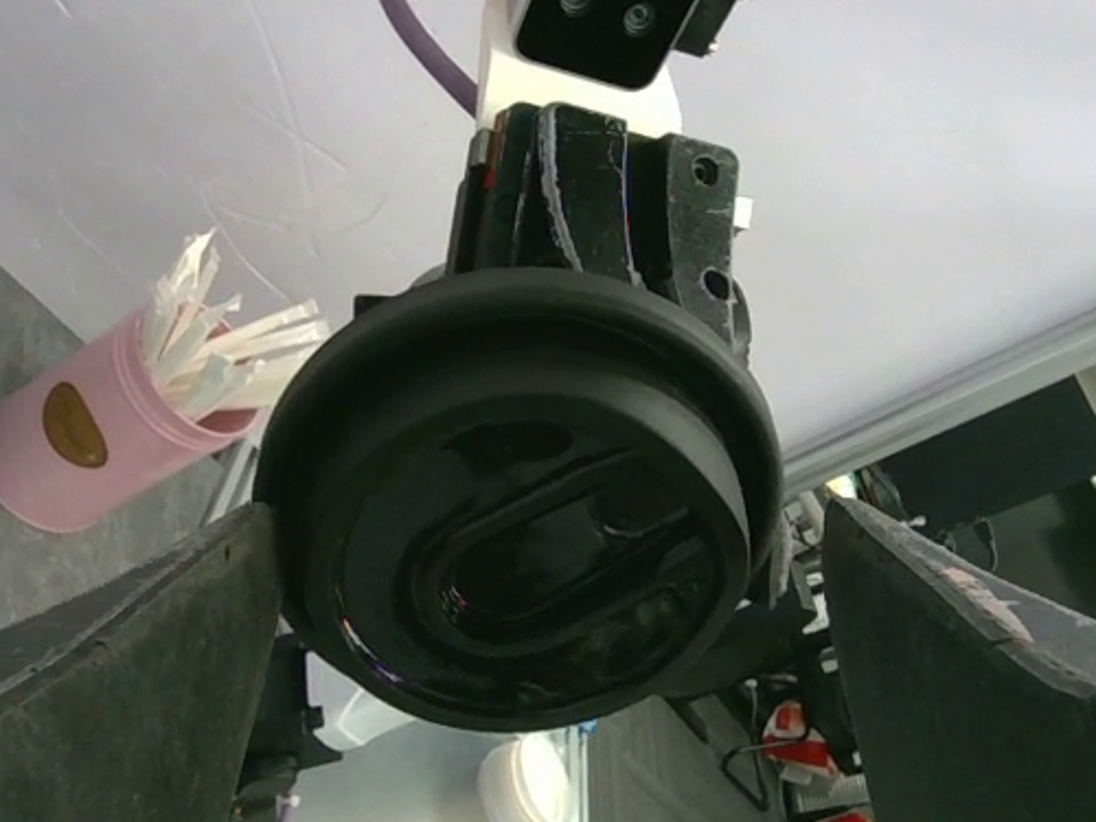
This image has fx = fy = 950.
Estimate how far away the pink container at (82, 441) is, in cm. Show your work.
True size: about 9.5 cm
Opposite edges: (66, 363), (146, 488)
Apparent size = sqrt((146 - 66)^2 + (488 - 363)^2) = 148 px
Distance from the camera = focal length * true size / apparent size = 950 * 9.5 / 148 = 61.0 cm
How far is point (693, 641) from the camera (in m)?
0.154
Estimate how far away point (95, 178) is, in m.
0.718
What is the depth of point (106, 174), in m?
0.715
